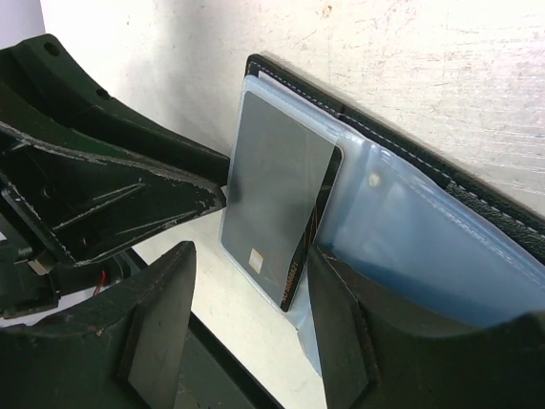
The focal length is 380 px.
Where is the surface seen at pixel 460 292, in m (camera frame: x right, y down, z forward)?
(0.050, 0.024, 0.102)

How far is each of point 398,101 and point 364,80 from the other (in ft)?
0.049

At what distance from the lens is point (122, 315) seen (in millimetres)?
76

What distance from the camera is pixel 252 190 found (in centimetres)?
17.1

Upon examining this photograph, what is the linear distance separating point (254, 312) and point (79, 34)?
0.375m

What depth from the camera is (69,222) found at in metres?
0.172

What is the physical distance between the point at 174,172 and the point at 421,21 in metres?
0.110

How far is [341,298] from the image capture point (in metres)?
0.094

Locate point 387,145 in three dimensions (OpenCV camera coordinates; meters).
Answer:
(0.035, -0.018, 0.116)

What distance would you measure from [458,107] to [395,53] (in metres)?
0.026

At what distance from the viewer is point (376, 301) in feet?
0.291

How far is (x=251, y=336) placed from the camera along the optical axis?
0.220 metres

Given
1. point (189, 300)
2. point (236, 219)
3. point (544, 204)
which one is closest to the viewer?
point (544, 204)

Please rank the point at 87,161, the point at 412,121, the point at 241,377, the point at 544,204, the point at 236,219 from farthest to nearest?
the point at 241,377
the point at 236,219
the point at 87,161
the point at 412,121
the point at 544,204

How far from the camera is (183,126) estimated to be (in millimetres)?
238

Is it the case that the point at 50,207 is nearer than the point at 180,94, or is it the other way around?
the point at 50,207

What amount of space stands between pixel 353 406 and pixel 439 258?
0.153 ft

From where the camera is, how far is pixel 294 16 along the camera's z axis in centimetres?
14.2

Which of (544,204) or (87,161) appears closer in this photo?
(544,204)

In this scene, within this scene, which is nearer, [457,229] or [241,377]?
[457,229]

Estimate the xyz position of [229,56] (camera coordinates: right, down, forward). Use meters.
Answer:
(-0.021, -0.072, 0.182)

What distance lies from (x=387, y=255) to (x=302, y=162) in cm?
4.5

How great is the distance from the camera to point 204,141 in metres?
0.219
